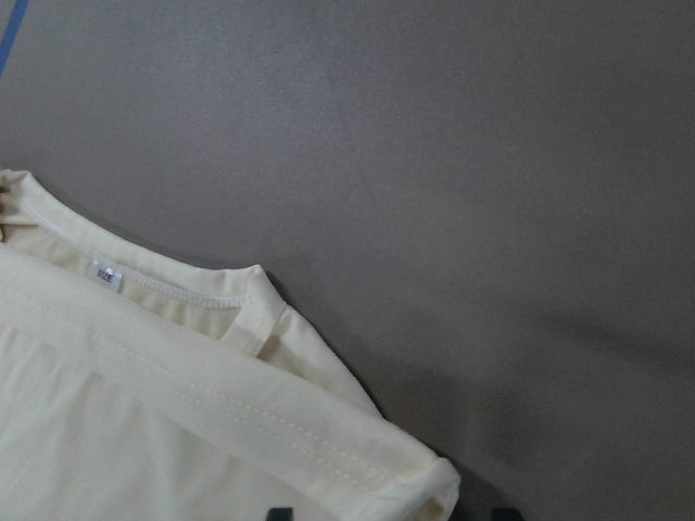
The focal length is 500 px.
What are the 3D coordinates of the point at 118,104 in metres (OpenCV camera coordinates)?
(-0.113, -0.076, 0.247)

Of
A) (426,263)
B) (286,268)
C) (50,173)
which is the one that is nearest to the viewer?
(426,263)

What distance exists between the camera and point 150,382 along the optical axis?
8.18 inches

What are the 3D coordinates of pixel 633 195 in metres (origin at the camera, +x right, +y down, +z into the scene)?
(0.092, -0.020, 0.161)

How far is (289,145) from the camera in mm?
210

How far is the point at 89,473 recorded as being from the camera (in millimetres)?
217

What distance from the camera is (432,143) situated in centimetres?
18.7

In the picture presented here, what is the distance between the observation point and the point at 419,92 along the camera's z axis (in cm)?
19.1

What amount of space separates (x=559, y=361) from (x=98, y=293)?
0.629 ft

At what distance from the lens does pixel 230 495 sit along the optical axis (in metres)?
0.192

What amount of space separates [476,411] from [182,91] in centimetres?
18.8

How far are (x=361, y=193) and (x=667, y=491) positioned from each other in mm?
139

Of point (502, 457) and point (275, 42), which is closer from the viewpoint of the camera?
point (502, 457)

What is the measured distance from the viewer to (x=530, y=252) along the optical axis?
171 millimetres

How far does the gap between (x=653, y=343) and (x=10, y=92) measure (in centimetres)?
33.0

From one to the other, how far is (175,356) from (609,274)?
0.162 m

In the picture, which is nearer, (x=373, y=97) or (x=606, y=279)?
(x=606, y=279)

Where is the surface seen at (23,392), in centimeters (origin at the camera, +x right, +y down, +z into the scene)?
(-15.6, 6.4, 24.0)

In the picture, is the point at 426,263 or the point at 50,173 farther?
the point at 50,173

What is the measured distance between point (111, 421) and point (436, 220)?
164 mm

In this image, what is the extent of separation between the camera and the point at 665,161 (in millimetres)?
159

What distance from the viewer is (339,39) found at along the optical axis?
20.6cm

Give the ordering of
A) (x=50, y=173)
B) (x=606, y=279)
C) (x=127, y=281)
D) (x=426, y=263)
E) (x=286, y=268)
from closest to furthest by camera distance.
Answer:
(x=606, y=279), (x=426, y=263), (x=286, y=268), (x=127, y=281), (x=50, y=173)
